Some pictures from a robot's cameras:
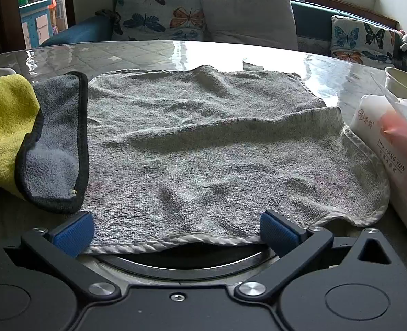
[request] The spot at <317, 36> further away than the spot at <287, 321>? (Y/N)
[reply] Y
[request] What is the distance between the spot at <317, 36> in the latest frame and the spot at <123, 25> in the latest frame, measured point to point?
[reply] approx. 4.2ft
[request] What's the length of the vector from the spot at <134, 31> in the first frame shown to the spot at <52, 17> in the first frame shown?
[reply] approx. 7.5ft
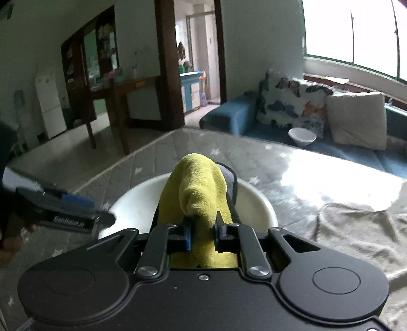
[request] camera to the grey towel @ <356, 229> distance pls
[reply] approx. 0.7ft
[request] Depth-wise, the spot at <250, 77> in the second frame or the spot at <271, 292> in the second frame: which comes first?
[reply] the spot at <271, 292> in the second frame
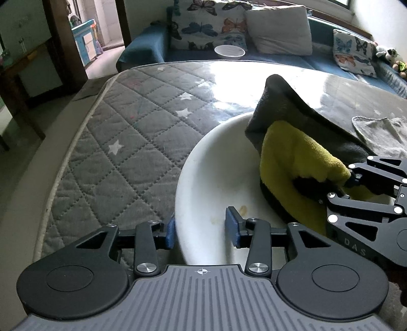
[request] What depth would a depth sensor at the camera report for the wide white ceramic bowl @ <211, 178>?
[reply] approx. 0.5ft
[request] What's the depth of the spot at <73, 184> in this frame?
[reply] approx. 0.7ft
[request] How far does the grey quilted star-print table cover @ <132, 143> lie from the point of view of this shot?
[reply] approx. 0.8ft
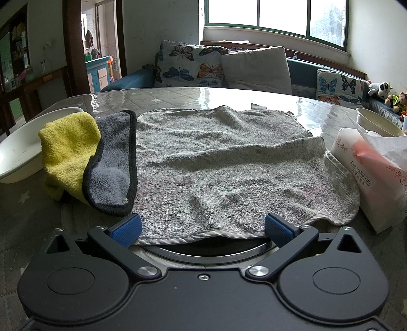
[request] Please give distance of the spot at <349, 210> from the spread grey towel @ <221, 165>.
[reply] approx. 0.5ft
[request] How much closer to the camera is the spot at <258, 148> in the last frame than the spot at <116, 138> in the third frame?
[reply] 0.1ft
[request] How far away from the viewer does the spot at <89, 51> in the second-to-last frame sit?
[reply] approx. 6.8ft
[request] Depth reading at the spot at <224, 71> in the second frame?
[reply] approx. 5.5ft
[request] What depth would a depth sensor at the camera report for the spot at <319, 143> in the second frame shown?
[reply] approx. 3.9ft
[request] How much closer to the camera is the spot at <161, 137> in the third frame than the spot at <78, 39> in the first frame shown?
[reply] 2.6ft
